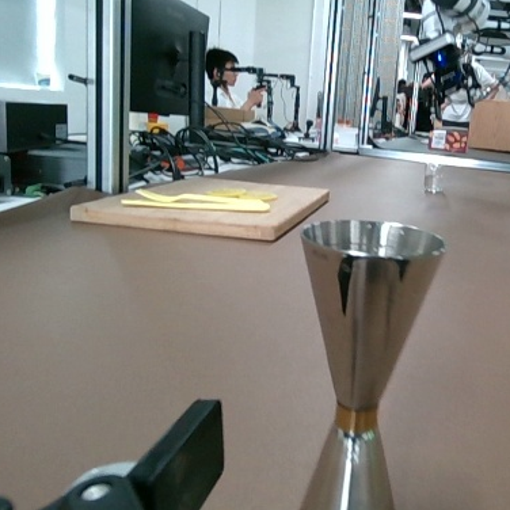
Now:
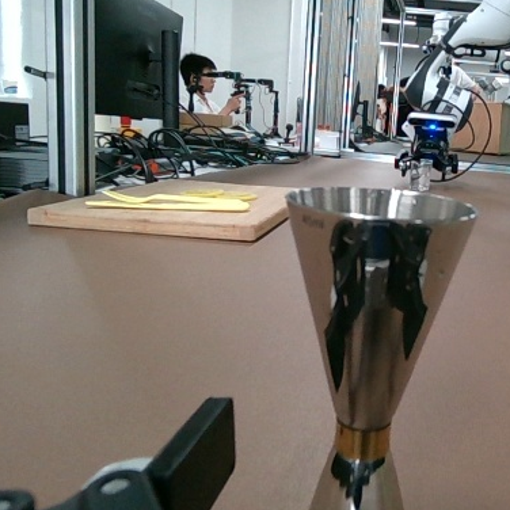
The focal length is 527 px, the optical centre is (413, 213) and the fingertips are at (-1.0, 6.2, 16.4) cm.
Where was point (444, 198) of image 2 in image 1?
[424, 230]
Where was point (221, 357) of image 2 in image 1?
[244, 348]
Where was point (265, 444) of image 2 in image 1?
[280, 423]
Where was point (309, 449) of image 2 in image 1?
[317, 426]
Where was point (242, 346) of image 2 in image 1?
[261, 339]
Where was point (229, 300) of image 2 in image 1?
[251, 296]
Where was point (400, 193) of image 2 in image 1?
[390, 225]
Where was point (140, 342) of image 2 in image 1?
[173, 333]
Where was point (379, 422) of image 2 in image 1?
[367, 404]
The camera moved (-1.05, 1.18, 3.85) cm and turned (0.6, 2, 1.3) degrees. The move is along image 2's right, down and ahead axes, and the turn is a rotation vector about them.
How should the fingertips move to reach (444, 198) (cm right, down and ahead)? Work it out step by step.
Same point in image 1: (424, 230)
Lens distortion: small
With the camera's turn undone = (424, 230) rotated by (-0.6, -2, -1.3) degrees = (406, 235)
Disparity in x = 406 − 444 = -38 px
Pixels from centre = 406 − 413 = -7 px
Depth = (focal length × move right − pixels from centre × move ahead) / disparity = (527 × (-1.05) − (-7) × 3.85) / (-38) = (-553.35 − (-26.95)) / (-38) = -526.4 / (-38) = 13.9 cm
Right of the camera = (x − centre x) × depth / focal length = (444 − 413) × 13.9 / 527 = 0.8 cm
Down from the camera = (y − centre y) × depth / focal length = (198 − 213) × 13.9 / 527 = -0.4 cm
From the fingertips = (right, down, depth) − fingertips = (0.8, -0.4, 13.9) − (-1.0, 6.2, 16.4) = (1.8, -6.6, -2.5) cm
Between the fingers? no
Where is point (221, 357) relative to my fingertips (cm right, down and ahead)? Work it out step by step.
Same point in image 1: (244, 348)
Lens distortion: small
With the camera's turn undone = (244, 348) rotated by (-0.6, -2, -1.3) degrees = (226, 360)
Disparity in x = 226 − 221 = 5 px, too small to triangulate
Depth ≈ 28.7 cm
Right of the camera = (x − centre x) × depth / focal length = (221 − 413) × 28.7 / 527 = -10.5 cm
Down from the camera = (y − centre y) × depth / focal length = (357 − 213) × 28.7 / 527 = 7.8 cm
From the fingertips = (right, down, depth) − fingertips = (-10.5, 7.8, 28.7) − (-1.0, 6.2, 16.4) = (-9.5, 1.6, 12.3) cm
Between the fingers? no
